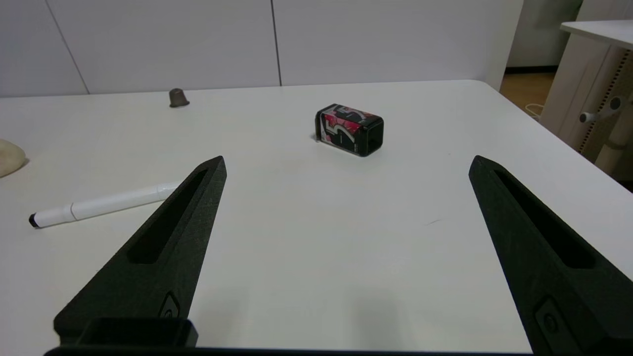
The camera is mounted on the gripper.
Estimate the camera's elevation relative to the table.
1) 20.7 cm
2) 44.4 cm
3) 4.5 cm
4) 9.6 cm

1

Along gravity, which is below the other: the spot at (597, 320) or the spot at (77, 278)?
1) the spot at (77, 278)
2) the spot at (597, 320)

1

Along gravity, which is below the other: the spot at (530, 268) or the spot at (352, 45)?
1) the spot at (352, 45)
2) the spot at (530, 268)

1

